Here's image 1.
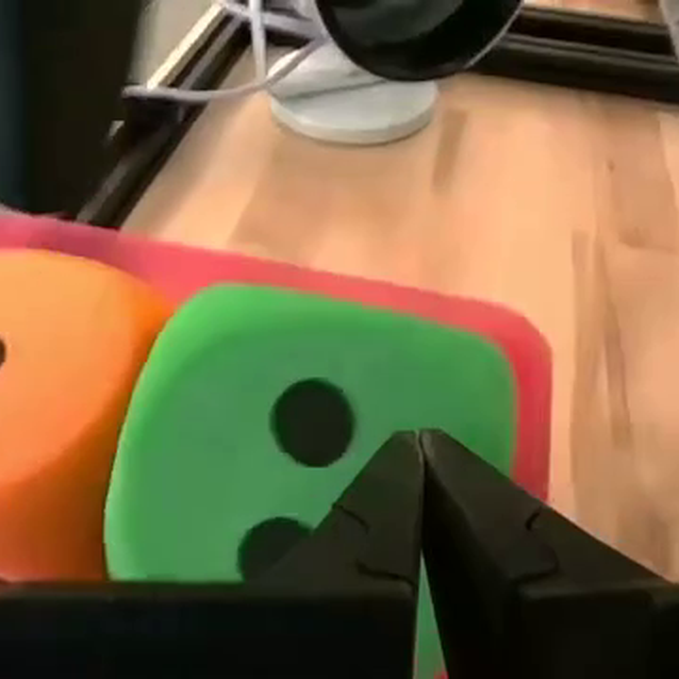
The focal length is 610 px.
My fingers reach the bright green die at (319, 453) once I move 1.9 cm to the left, 0.8 cm down and 1.3 cm forward.
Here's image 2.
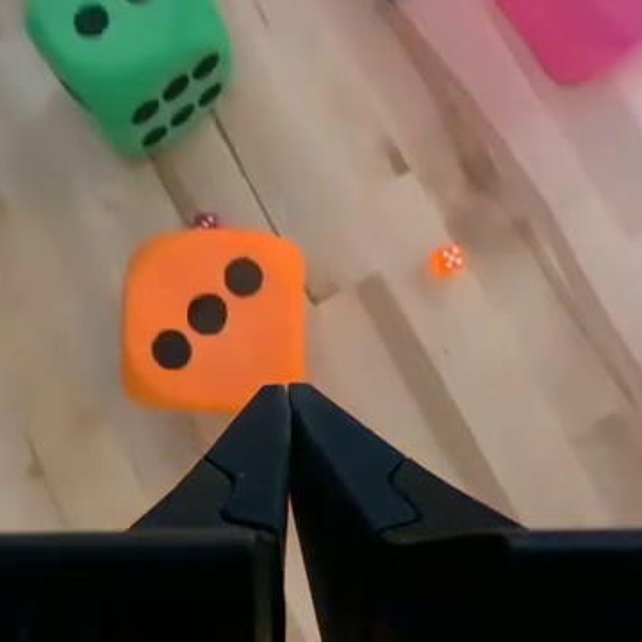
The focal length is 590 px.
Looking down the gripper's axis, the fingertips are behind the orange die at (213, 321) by 13.5 cm.
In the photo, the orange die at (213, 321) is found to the left of the gripper.
